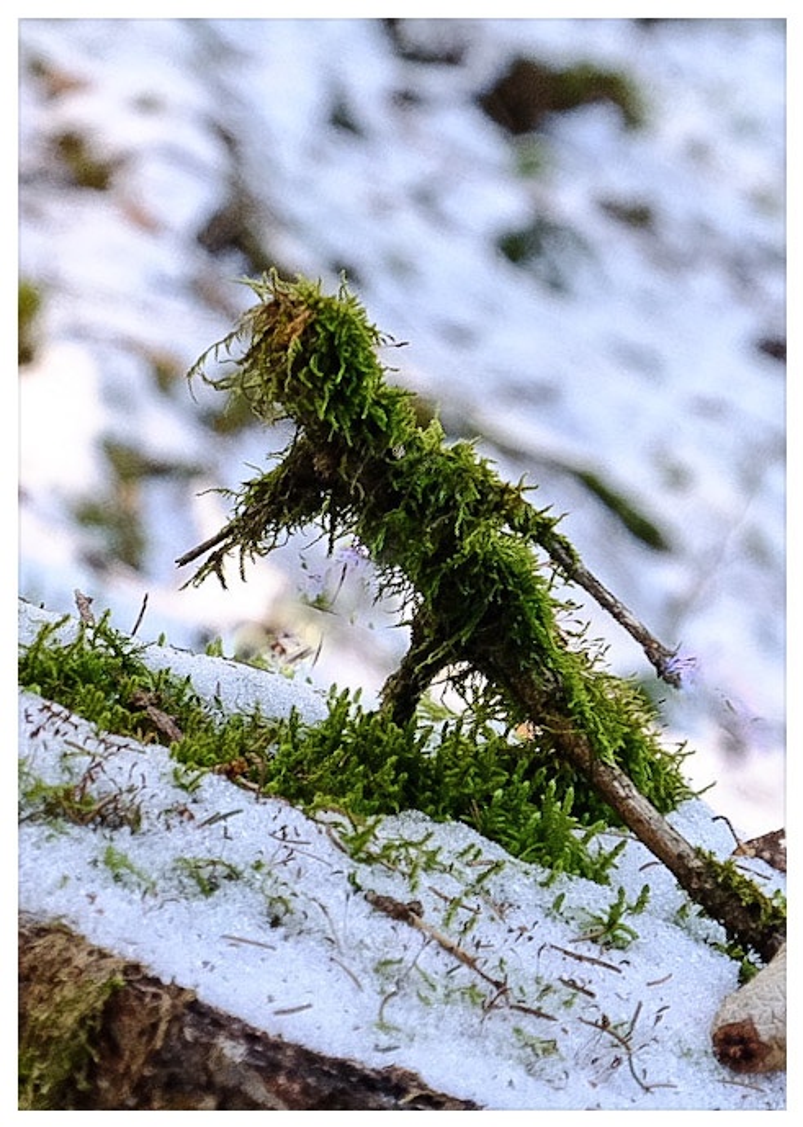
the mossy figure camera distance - 0.45 meters
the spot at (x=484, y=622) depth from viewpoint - 0.46 meters
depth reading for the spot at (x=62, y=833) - 0.40 meters
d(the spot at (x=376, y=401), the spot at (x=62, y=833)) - 0.14 meters
